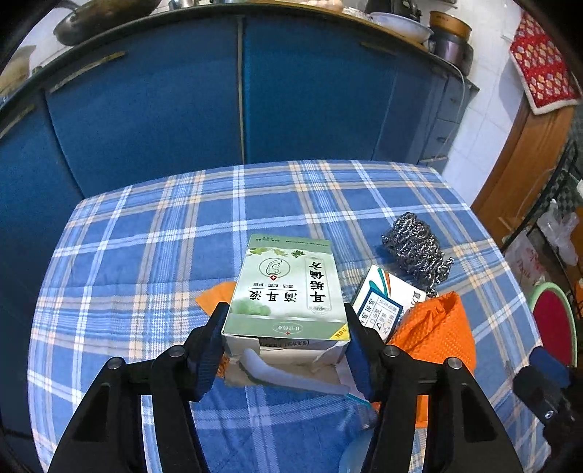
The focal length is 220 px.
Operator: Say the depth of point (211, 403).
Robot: 10.9 cm.
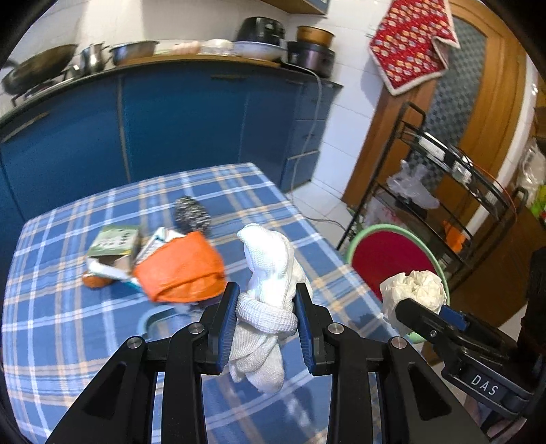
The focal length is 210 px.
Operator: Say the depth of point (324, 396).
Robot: 15.8 cm.
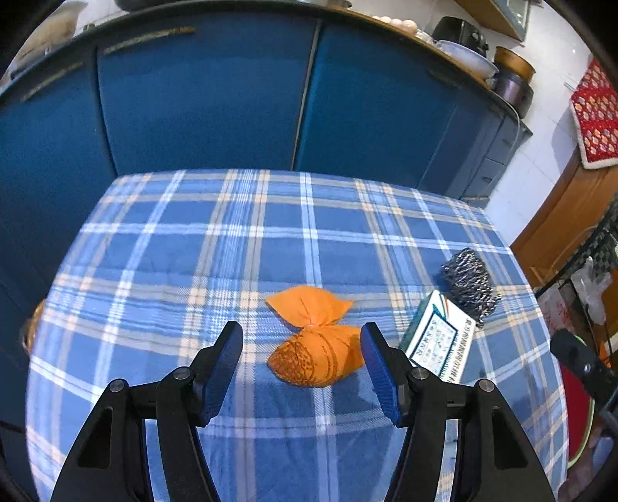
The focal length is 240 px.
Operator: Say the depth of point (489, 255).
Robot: 24.0 cm.
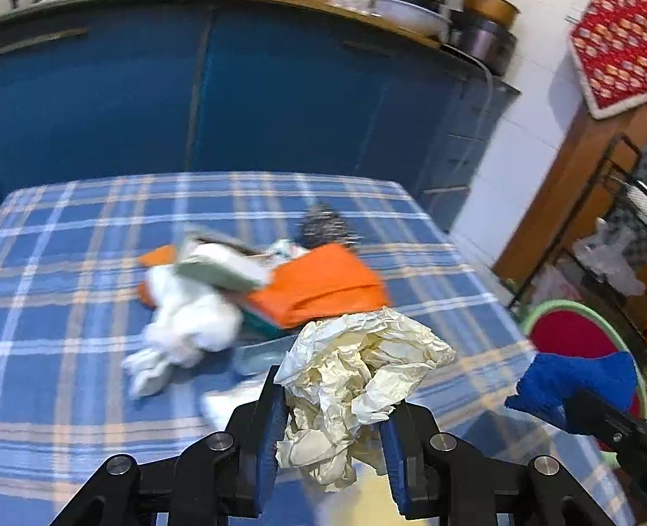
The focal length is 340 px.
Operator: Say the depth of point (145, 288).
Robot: 23.1 cm.
